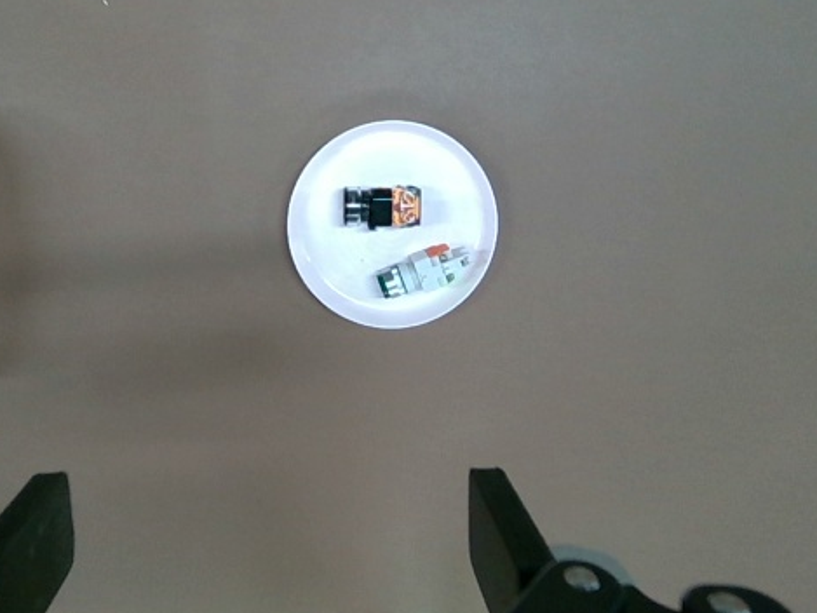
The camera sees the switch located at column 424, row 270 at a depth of 57.9 centimetres.
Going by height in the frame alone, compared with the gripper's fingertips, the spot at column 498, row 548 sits lower.
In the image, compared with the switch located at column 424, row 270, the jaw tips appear lower.
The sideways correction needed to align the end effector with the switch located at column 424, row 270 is 10.9 centimetres to the right.
